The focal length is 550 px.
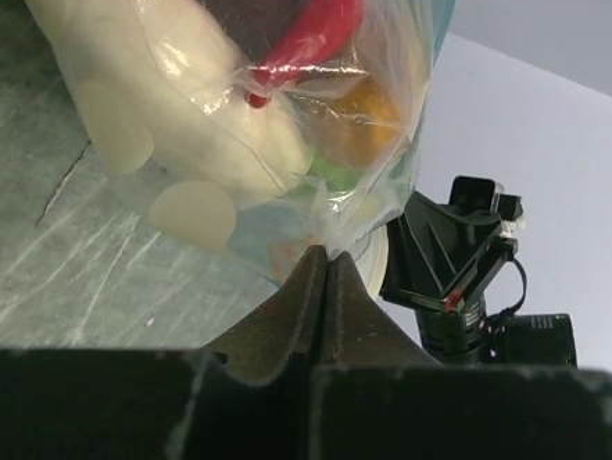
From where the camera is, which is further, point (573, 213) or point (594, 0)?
point (573, 213)

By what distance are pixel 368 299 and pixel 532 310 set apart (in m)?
0.82

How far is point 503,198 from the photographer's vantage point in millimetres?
458

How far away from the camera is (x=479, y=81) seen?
92.6cm

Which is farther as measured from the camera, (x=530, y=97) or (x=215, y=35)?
(x=530, y=97)

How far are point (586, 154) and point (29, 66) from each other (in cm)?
88.1

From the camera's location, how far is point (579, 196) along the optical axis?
0.86 m

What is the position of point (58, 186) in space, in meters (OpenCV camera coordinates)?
(-0.114, -0.020, 0.260)

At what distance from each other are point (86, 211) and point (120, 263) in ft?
0.20

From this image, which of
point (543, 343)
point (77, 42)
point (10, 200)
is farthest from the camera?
point (543, 343)

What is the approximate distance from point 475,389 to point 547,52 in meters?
0.98

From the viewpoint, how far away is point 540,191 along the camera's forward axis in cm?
87.2

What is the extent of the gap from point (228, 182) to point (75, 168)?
5.67 inches

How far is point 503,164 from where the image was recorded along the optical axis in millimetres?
890

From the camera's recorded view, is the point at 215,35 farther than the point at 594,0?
No

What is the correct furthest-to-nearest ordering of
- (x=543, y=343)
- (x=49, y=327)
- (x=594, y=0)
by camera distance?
(x=594, y=0)
(x=543, y=343)
(x=49, y=327)

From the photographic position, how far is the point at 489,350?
42.9 centimetres

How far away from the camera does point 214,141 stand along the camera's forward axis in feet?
0.48

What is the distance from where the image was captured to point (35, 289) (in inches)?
11.03

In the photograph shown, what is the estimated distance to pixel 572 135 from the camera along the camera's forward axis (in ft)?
2.90

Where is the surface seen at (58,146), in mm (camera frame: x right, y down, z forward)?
(-109, -37, 248)

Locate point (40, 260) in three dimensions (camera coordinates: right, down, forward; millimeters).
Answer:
(-127, 14, 274)

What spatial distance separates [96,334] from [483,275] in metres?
0.26
